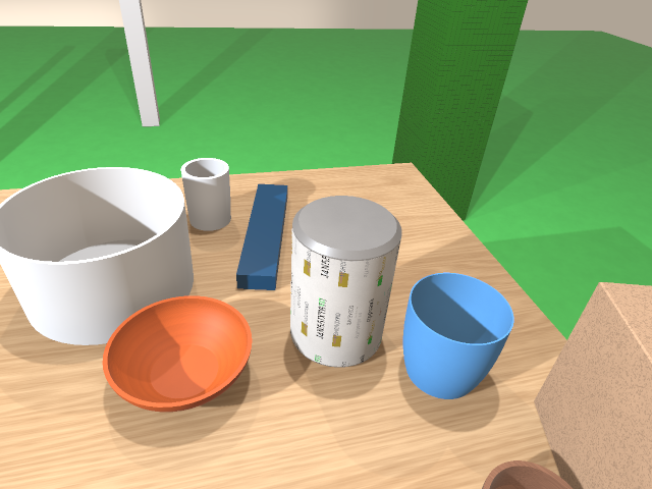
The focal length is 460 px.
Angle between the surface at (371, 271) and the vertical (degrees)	0°
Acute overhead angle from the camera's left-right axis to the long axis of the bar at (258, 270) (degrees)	90°
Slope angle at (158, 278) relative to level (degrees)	89°
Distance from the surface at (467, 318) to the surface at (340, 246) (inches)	5.2 inches
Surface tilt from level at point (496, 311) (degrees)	89°
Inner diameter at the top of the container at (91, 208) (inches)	5.2 inches
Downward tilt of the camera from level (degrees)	36°
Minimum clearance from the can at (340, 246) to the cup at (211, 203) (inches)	5.7 inches
